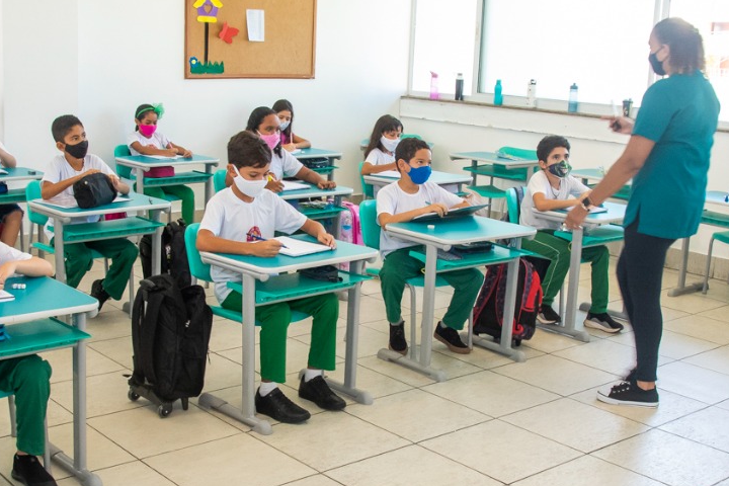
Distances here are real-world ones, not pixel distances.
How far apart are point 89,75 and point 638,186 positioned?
16.0 ft

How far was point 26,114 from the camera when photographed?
7236 mm

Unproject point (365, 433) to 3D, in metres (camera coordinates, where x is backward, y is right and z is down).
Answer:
(-4.33, 0.00, 0.83)

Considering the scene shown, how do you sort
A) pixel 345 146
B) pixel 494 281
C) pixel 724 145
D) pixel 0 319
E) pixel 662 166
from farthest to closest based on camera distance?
1. pixel 345 146
2. pixel 724 145
3. pixel 494 281
4. pixel 662 166
5. pixel 0 319

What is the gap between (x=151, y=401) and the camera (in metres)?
4.49

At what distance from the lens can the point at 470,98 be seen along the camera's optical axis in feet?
32.2

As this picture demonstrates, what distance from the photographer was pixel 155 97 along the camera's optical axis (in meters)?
8.32

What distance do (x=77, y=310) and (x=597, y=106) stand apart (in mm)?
6215

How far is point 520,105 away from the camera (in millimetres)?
9236

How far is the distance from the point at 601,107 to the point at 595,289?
2.92 m

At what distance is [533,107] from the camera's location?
9.04 meters

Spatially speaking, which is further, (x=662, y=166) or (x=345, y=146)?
(x=345, y=146)

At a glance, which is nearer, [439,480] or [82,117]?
[439,480]

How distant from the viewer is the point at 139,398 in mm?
4584

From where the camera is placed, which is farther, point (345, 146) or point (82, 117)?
point (345, 146)

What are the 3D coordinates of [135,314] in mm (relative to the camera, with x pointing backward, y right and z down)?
(-4284, -993, 309)

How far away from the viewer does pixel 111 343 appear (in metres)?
5.45

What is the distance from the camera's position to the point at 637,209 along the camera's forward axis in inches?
184

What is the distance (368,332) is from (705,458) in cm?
222

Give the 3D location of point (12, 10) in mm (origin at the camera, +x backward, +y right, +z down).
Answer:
(-7102, -2492, -1641)

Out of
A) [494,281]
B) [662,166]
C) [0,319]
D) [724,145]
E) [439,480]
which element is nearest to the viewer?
[0,319]

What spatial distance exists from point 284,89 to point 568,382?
4.92 m

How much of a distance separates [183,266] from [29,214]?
5.17 ft
